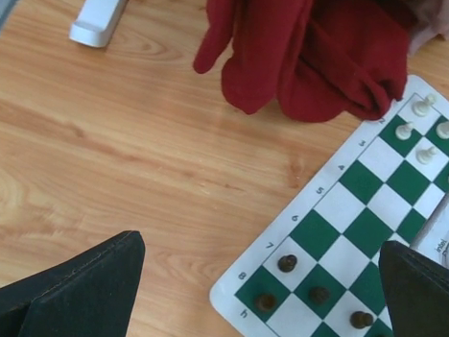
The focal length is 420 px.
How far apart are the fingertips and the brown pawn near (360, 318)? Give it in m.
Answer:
0.244
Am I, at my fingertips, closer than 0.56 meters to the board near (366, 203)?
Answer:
Yep.
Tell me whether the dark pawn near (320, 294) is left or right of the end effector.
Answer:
right
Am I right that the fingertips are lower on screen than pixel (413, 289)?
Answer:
Nope.
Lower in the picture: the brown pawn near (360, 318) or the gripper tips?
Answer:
The brown pawn near (360, 318).
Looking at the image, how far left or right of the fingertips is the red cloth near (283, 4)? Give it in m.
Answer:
right 0.010
